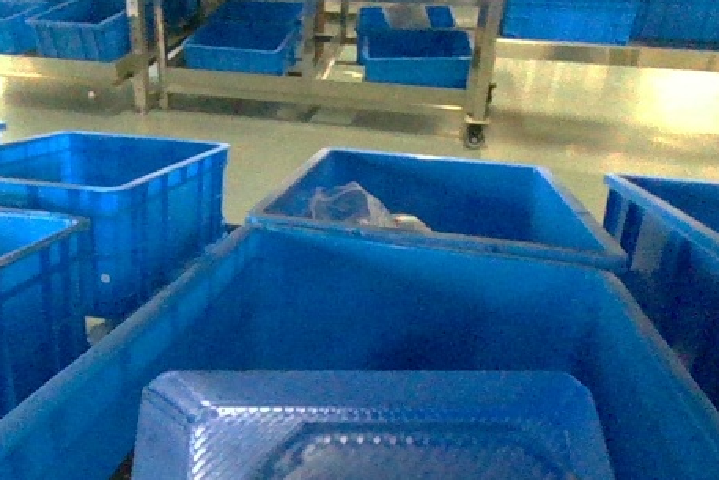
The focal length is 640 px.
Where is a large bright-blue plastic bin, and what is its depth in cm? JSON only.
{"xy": [435, 184], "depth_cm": 98.8}
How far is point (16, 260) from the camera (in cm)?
49.0
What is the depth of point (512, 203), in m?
0.967
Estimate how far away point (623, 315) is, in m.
0.450
